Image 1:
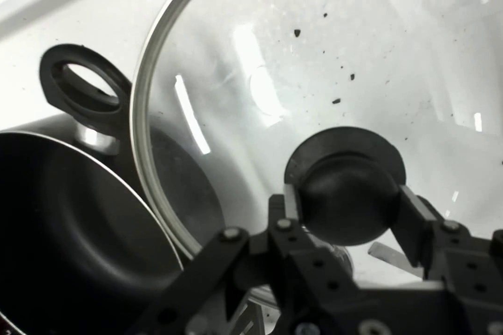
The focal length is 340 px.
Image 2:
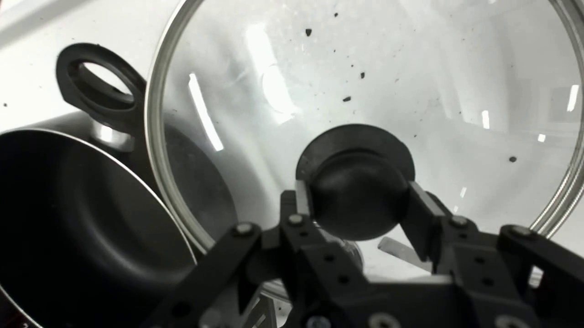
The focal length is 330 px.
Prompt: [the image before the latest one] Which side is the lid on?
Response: right

